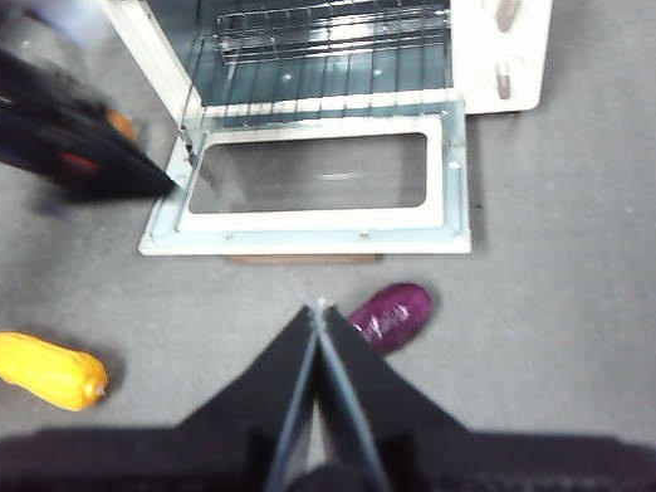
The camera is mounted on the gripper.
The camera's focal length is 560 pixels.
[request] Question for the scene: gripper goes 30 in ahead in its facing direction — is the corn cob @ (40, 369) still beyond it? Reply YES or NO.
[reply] NO.
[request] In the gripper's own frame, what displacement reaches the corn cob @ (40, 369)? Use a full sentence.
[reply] It's 8.9 in to the left, 8.5 in down and 10.5 in forward.
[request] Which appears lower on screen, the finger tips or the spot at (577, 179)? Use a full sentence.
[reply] The finger tips are lower in the image.
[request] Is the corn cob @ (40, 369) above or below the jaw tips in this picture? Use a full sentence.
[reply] In the picture, the corn cob @ (40, 369) is below the jaw tips.
